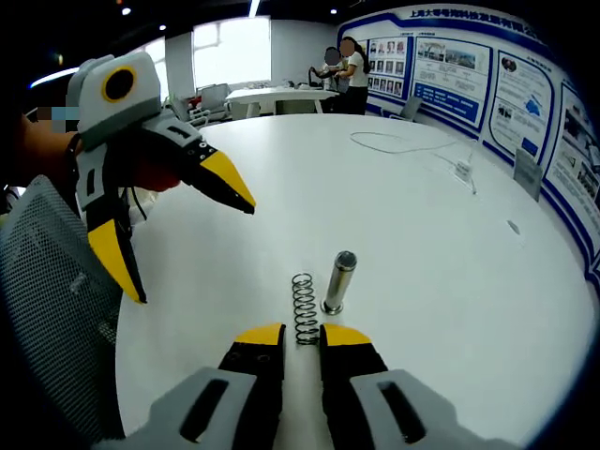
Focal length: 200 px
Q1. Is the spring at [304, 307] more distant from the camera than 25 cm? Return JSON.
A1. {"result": false}

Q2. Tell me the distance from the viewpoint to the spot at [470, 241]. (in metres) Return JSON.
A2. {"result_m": 0.189}

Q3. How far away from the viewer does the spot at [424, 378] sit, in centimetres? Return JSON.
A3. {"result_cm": 9.2}

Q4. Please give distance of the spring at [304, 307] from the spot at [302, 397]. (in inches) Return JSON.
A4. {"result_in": 2.6}

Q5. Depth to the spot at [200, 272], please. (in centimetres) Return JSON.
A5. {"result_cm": 15.6}

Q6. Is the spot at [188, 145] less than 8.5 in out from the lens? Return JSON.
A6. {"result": true}

